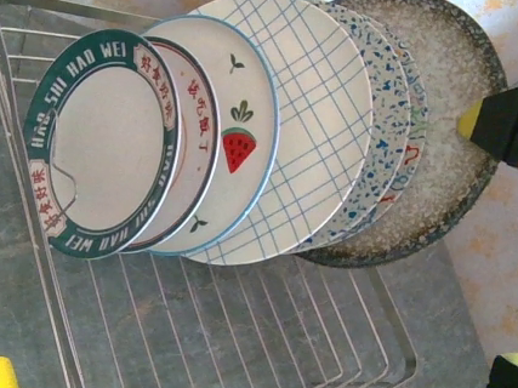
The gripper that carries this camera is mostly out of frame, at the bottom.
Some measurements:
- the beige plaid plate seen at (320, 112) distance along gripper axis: 13 inches
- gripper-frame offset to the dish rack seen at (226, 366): Left 1 inch, then down 11 inches, then forward 11 inches
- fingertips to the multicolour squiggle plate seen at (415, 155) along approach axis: 13 inches
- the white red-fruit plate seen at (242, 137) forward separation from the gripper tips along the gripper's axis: 12 inches
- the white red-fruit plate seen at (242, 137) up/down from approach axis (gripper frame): Down 2 inches
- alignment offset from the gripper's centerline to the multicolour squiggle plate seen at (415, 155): Right 6 inches, then down 3 inches
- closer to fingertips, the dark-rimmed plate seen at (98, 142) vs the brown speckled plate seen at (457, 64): The dark-rimmed plate
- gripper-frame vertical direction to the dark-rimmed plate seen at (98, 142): Down
